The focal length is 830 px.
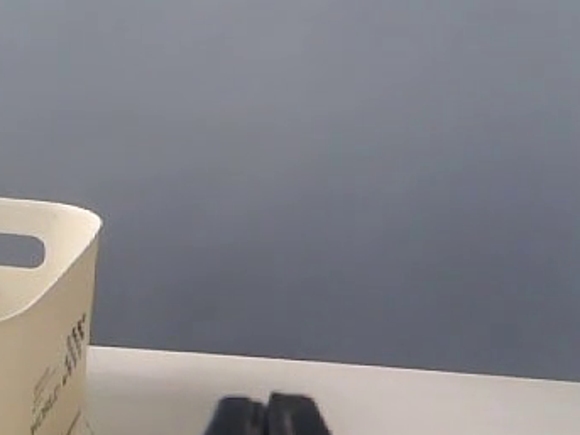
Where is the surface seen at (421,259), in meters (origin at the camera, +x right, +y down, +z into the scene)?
(0.166, 0.053, 1.050)

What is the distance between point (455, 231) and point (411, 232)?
0.06 meters

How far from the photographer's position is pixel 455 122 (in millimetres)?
1003

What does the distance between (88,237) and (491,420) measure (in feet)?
1.10

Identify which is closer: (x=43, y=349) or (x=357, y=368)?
(x=43, y=349)

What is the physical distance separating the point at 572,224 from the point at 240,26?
0.47 metres

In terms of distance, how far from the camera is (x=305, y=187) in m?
1.02

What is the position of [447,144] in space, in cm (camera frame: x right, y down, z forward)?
(18.9, -8.7, 101.0)

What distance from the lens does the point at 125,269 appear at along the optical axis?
1045 millimetres

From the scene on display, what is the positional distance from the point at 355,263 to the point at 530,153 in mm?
249

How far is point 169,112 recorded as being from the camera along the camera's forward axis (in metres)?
0.99

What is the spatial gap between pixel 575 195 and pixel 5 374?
0.80m

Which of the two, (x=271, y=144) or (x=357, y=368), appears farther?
(x=271, y=144)

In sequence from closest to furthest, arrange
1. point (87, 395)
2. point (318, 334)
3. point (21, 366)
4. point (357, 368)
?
point (21, 366), point (87, 395), point (357, 368), point (318, 334)

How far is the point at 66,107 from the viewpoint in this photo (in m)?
0.98

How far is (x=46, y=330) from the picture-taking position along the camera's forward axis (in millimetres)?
462

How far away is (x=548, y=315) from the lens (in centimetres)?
107.8

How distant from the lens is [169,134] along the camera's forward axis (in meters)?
0.99

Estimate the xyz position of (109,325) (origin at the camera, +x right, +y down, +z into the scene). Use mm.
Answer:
(-233, 140, 1068)

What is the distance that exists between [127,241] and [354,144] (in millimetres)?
305

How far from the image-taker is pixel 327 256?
104.5 cm

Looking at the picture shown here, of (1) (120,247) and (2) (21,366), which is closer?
(2) (21,366)

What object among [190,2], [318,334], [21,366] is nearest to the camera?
[21,366]
